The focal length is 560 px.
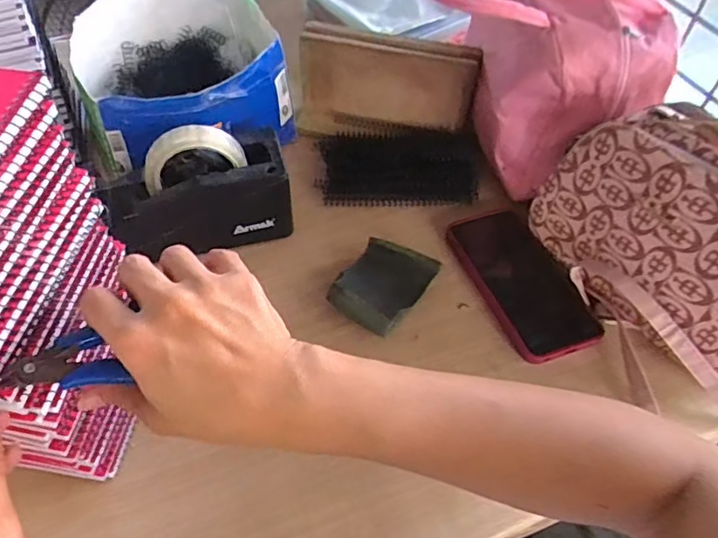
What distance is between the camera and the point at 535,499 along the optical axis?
0.292 metres

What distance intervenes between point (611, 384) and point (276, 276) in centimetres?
32.0

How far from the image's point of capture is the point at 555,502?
29.2 cm

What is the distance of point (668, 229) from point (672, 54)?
0.156 metres

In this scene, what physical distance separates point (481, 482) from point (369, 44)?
18.61 inches

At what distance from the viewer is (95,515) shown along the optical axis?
40.9 centimetres

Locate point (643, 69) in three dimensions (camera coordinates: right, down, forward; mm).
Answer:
(239, -169, 497)

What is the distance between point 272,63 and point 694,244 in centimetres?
41.2

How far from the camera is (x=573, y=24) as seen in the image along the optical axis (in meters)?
0.497

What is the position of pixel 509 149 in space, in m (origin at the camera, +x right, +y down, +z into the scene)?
(0.151, -0.122, 0.585)

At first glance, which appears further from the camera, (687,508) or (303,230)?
(303,230)

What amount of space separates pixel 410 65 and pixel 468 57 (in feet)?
0.214

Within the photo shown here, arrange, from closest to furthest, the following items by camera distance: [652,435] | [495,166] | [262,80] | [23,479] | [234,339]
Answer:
[234,339] < [652,435] < [23,479] < [262,80] < [495,166]

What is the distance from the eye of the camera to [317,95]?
2.240 feet

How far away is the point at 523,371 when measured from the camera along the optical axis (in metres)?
0.507

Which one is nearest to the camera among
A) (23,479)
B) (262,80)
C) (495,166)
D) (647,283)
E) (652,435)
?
(652,435)

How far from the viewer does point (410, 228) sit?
0.598 m

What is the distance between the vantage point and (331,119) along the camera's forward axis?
2.295 ft

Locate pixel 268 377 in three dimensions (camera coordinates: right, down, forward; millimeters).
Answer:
(-42, 50, 255)

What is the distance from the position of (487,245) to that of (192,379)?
509 mm

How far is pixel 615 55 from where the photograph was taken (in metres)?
0.496

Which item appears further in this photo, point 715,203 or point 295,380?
point 715,203

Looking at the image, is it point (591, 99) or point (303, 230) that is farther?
point (303, 230)
